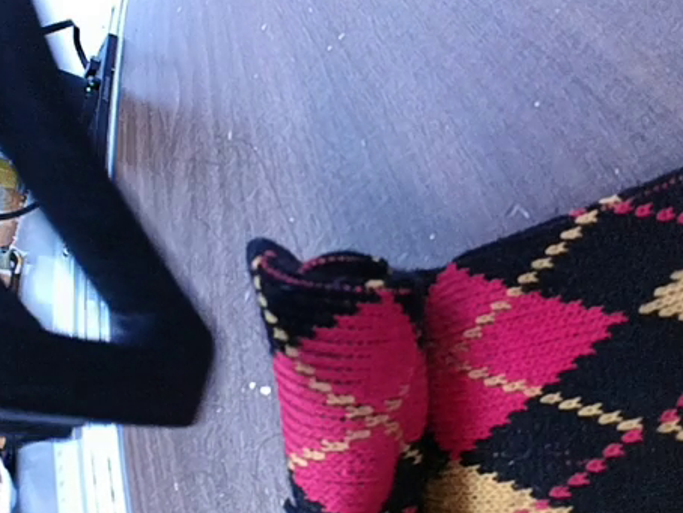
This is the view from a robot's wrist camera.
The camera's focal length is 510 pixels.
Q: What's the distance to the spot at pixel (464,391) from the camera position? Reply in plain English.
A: Estimated at 3.4 inches.
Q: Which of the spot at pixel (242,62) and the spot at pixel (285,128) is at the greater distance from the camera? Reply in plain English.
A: I think the spot at pixel (242,62).
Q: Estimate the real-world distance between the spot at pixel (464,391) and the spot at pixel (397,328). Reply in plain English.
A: The distance is about 0.8 inches.
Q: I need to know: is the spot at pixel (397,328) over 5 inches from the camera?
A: Nope
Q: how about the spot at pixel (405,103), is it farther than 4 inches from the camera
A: Yep
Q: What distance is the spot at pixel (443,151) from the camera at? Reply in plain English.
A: Approximately 4.4 inches.
